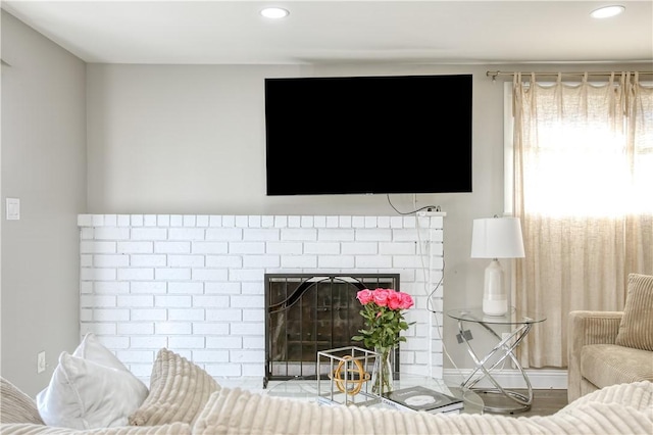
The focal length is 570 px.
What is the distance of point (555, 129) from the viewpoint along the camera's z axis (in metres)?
4.02

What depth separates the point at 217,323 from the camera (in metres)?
4.00

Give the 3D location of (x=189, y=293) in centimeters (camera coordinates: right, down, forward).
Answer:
(-96, 53, 400)

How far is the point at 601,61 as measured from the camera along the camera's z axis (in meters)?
4.05

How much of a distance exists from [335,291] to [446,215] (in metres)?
0.97

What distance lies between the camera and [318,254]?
3.97 metres

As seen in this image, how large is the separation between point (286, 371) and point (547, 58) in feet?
9.27

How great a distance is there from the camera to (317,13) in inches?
122

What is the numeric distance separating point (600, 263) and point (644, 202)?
20.7 inches

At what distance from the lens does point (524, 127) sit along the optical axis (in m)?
4.03

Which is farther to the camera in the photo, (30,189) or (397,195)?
(397,195)

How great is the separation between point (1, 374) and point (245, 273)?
5.14 ft

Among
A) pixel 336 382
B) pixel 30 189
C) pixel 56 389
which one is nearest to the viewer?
pixel 56 389

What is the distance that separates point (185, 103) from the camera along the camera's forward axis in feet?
13.4

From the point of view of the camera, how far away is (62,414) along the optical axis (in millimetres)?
1157

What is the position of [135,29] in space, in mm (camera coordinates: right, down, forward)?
(-1128, -1110, 3361)

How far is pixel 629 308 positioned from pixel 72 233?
3509 millimetres

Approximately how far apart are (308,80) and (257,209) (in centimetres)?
99

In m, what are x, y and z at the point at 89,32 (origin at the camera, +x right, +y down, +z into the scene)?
(-1.42, -1.11, 3.42)

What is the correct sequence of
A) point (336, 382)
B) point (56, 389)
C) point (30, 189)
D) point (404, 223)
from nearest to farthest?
point (56, 389)
point (336, 382)
point (30, 189)
point (404, 223)

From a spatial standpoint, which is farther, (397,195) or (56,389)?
(397,195)

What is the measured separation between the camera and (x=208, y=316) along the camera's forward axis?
157 inches

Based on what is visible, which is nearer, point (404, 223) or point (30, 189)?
point (30, 189)
